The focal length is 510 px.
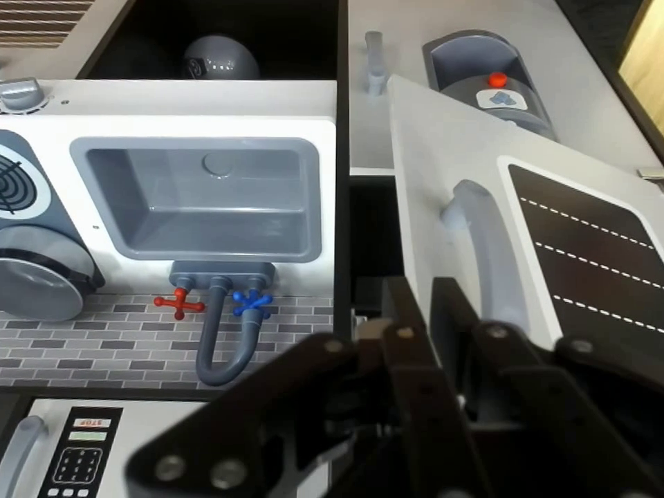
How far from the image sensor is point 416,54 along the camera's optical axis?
0.578 meters

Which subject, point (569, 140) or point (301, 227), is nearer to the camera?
point (569, 140)

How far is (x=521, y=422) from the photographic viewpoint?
9.7cm

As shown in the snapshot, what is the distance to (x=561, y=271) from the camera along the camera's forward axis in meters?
0.283

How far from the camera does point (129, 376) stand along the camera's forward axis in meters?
0.621

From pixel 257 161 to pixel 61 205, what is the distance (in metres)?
0.228

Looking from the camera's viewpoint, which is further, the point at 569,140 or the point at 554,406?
the point at 569,140

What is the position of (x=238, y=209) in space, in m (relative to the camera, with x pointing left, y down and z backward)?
(0.122, -0.052, -0.661)

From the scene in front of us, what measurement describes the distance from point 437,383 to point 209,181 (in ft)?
1.895

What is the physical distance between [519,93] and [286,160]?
26.7 centimetres

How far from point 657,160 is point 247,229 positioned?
0.444 metres

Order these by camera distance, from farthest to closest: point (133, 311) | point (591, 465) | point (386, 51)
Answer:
1. point (133, 311)
2. point (386, 51)
3. point (591, 465)

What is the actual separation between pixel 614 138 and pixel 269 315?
1.372 ft

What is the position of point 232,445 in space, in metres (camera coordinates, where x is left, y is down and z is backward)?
(0.018, 0.035, -0.089)

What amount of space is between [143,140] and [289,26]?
18.24 inches

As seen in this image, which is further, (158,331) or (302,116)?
(158,331)

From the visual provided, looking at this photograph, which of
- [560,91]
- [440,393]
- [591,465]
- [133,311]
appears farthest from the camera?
[133,311]

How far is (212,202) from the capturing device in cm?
65.9

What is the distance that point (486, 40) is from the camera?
558mm

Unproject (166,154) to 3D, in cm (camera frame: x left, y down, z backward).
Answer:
(20.0, -11.4, -61.3)

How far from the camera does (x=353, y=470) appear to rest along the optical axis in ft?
0.284

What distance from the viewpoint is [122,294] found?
2.284 feet

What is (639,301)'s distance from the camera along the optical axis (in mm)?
301
